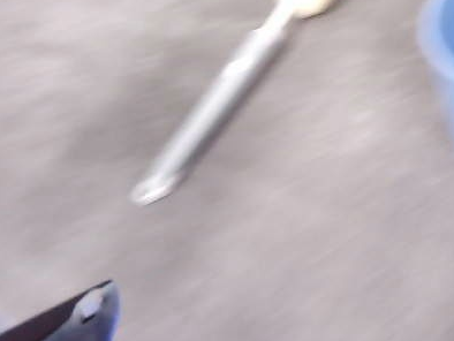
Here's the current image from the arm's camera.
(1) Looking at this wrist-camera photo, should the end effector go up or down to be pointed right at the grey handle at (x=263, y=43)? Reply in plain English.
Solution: Nudge it up.
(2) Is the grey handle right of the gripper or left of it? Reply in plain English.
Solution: Going by the photo, left.
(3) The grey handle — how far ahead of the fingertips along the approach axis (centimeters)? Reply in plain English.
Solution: 31.1 centimetres along the approach axis.
